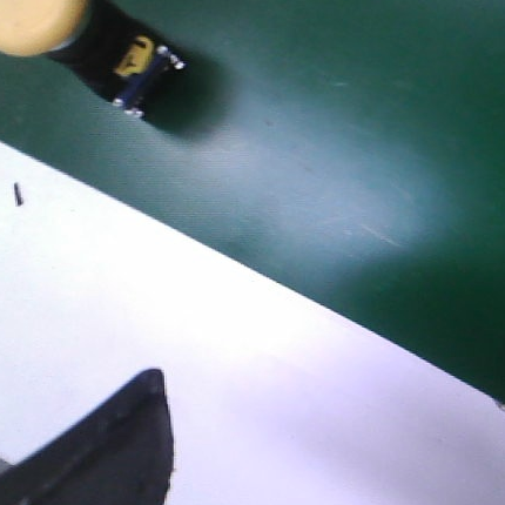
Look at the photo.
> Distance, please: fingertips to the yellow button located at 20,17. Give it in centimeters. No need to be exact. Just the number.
13
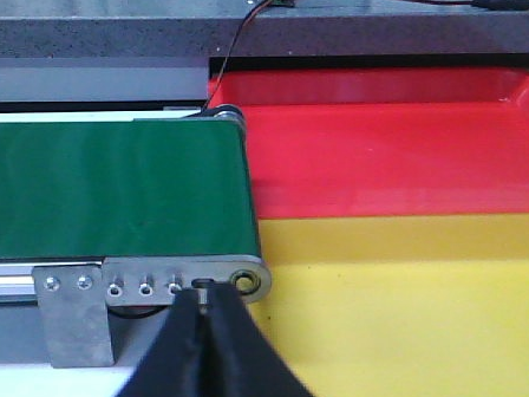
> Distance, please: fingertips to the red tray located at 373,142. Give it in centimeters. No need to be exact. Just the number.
44
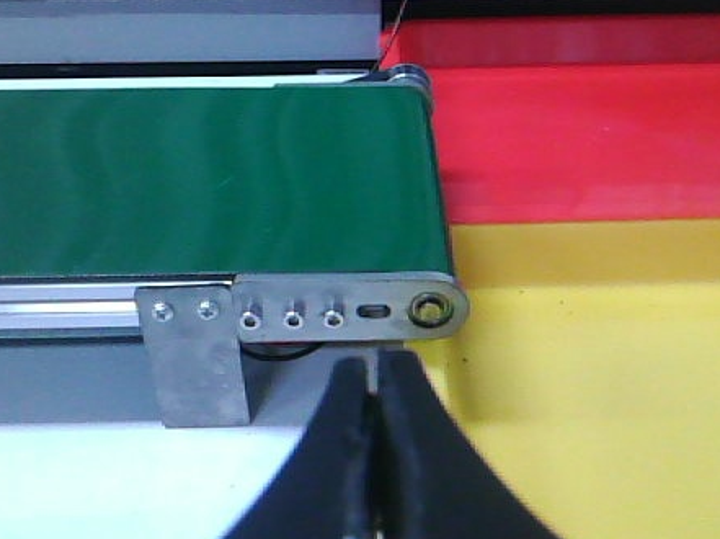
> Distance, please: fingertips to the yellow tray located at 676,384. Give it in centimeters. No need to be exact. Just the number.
24
